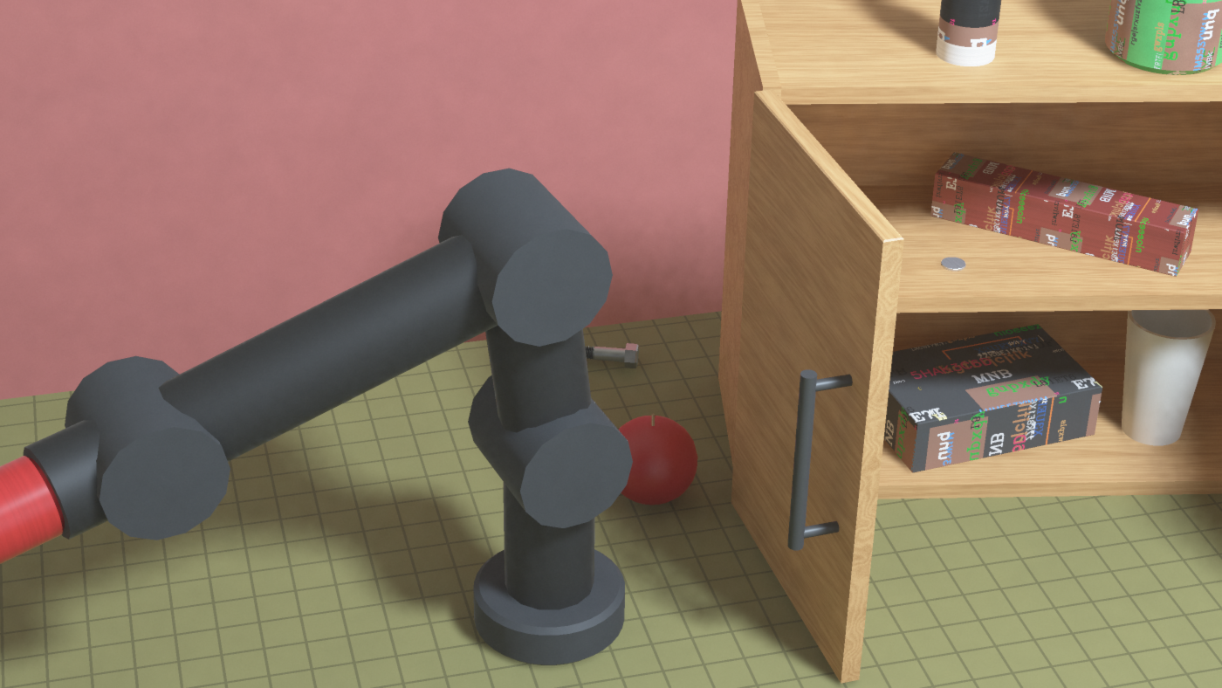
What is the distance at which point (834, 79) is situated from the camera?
1491 mm

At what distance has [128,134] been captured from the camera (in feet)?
6.769

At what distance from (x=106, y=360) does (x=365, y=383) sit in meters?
0.917

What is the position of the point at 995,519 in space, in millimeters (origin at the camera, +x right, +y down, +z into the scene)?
(303, 139, 1653)

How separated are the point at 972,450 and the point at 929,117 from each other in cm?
27.2

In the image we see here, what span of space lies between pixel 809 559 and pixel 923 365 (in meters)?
0.286

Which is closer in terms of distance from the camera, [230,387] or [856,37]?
[230,387]

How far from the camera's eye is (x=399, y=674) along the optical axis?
4.879 feet

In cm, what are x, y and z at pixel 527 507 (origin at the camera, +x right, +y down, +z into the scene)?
(-5.6, 11.1, 141.6)

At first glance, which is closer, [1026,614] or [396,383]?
[1026,614]

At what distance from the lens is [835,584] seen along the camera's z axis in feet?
4.796

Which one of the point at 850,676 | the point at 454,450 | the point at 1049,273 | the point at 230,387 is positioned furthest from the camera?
the point at 454,450

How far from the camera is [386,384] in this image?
180.4cm

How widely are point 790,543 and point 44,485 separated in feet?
1.626

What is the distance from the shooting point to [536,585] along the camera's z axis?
1.485 meters

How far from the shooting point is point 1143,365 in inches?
66.18

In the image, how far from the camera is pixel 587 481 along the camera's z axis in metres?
1.429
